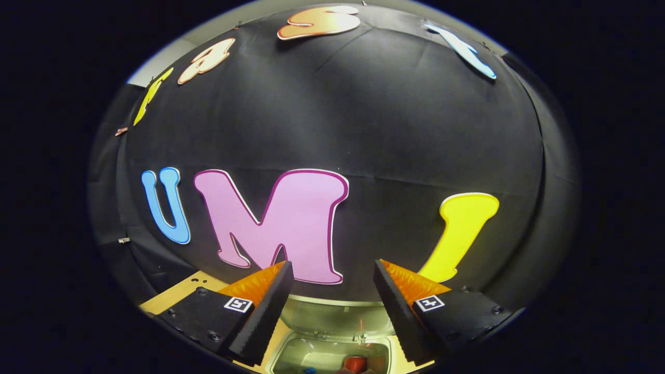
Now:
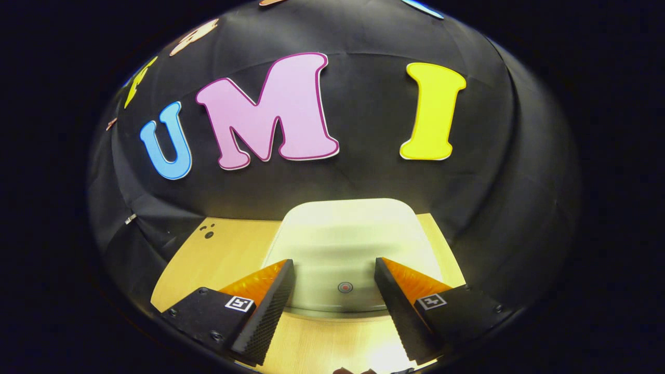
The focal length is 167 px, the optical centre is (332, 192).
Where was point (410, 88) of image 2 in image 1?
[436, 227]
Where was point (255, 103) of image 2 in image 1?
[258, 221]
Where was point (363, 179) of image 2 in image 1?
[361, 300]
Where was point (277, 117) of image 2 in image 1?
[281, 244]
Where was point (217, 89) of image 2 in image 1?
[216, 183]
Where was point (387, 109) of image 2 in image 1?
[403, 252]
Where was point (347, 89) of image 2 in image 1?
[365, 232]
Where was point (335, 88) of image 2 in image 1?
[351, 226]
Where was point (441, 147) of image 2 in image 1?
[447, 272]
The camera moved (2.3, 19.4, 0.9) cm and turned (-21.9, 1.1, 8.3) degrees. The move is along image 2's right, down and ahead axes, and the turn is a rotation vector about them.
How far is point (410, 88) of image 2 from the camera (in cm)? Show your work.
Same point in image 1: (436, 227)
Lens distortion: too large to triangulate
Depth ≈ 25.3 cm
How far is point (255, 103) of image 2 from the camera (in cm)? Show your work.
Same point in image 1: (258, 221)
Lens distortion: too large to triangulate
Depth ≈ 29.2 cm
